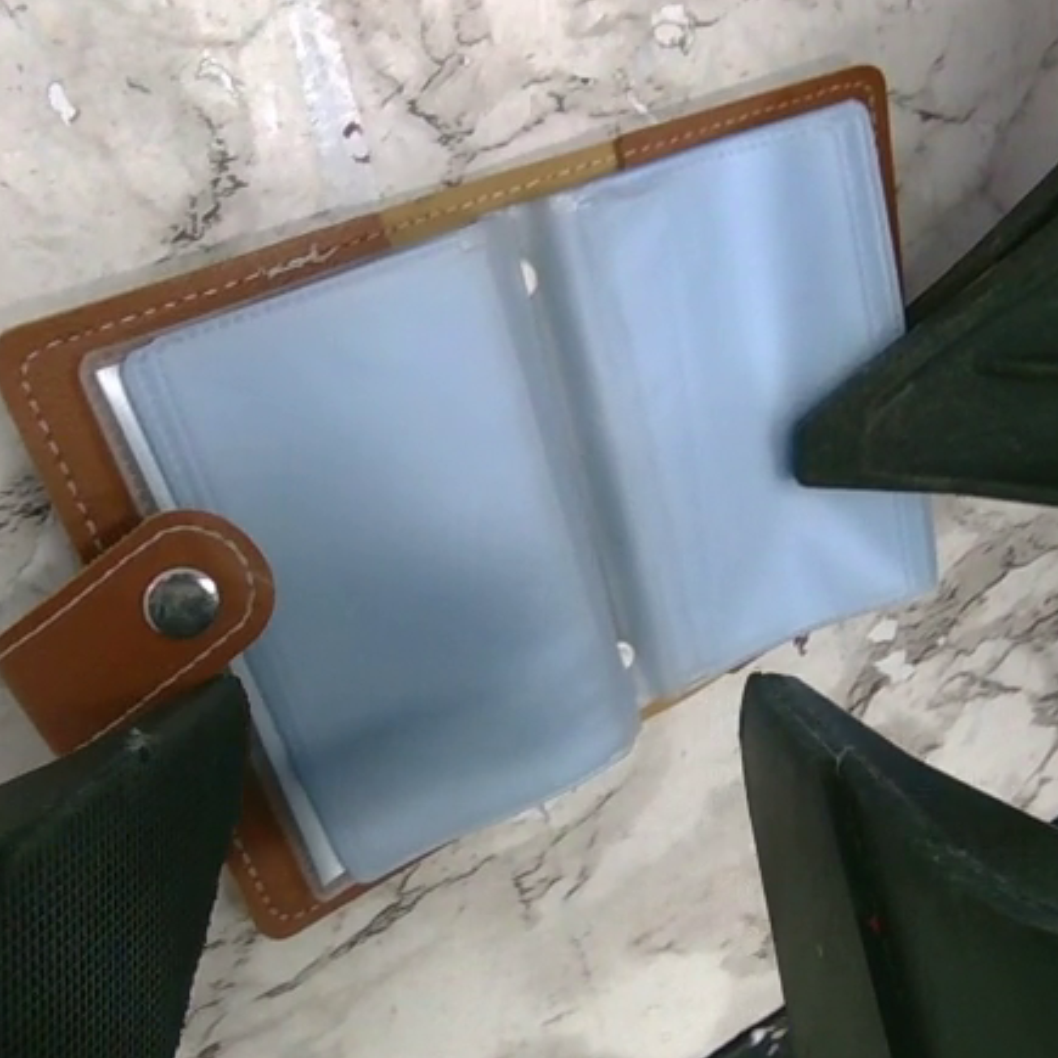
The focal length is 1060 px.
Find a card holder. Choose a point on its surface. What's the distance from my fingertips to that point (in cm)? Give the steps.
Where the fingertips would meet: at (493, 697), depth ≈ 14.9 cm
Card holder: at (480, 387), depth ≈ 16.4 cm
Forward = object depth − fingertip depth = 16.4 − 14.9 = 1.5 cm
Right of the fingertips ≈ -0.3 cm
Down from the fingertips ≈ -4.6 cm
Straight-line distance = √(forward² + right² + down²) = √(1.5² + (-0.3)² + (-4.6)²) = 4.8 cm
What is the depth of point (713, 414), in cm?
18.9
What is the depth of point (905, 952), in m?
0.085
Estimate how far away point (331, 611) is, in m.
0.158
